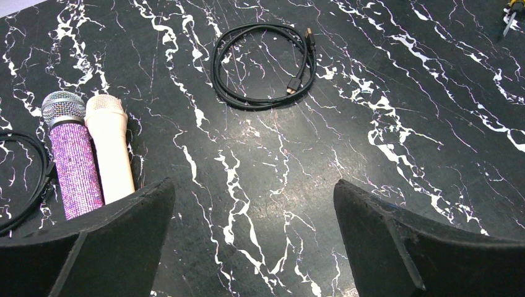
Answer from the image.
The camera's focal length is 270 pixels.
[request] Should someone who says the purple microphone seen at 62,105 appears left of the gripper in the wrist camera view be corrected?
1) no 2) yes
[reply] 1)
[request] Suppose the picture is rotated 360 degrees. Which side of the gripper would the purple microphone seen at 62,105 then be on, right or left?
1) left 2) right
[reply] 1)
[request] Was the camera aimed too far right to have the cream microphone seen at 106,117 centred?
1) no 2) yes
[reply] 2)
